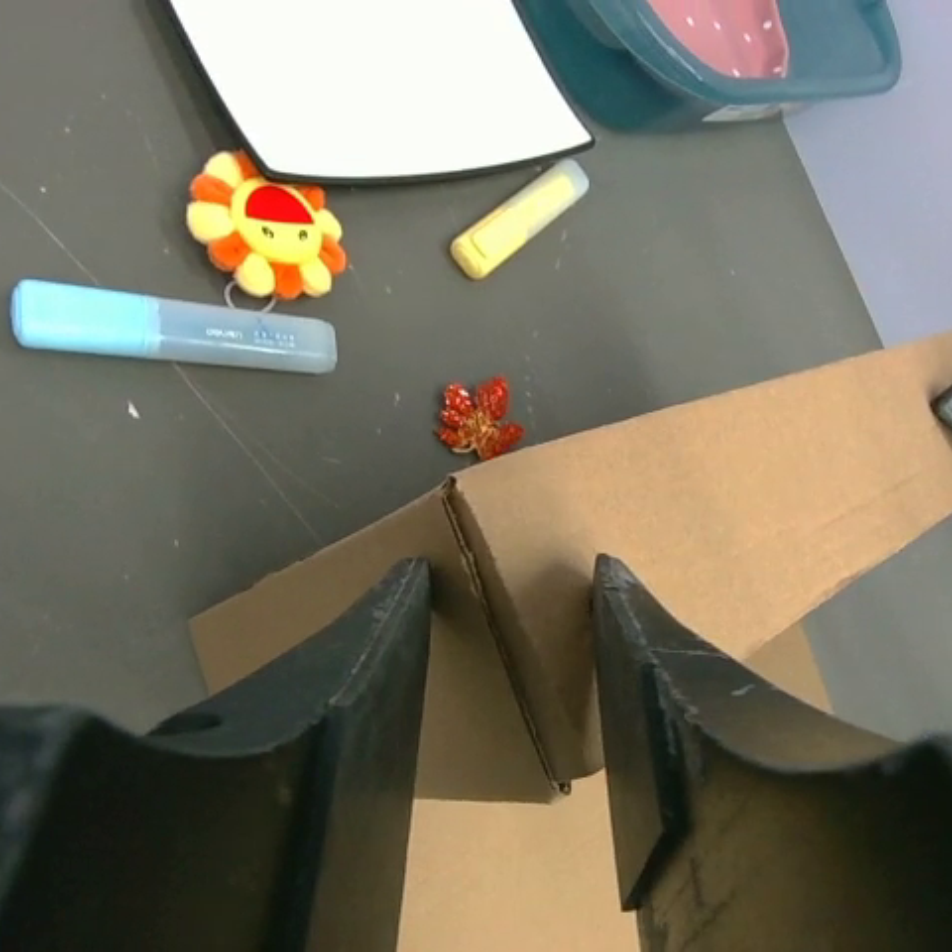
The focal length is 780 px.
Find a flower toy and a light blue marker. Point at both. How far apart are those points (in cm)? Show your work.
Flower toy: at (270, 233), depth ≈ 31.4 cm
Light blue marker: at (72, 318), depth ≈ 26.5 cm
Difference across the image ≈ 7.0 cm
Depth difference = 31.4 - 26.5 = 4.9 cm
Distance = √(difference across the image² + depth difference²) = √(7.0² + 4.9²) = 8.5 cm
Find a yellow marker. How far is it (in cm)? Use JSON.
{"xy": [540, 203], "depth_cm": 42.4}
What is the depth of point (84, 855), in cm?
3.4
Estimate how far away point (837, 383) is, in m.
0.24
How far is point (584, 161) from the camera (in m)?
0.48
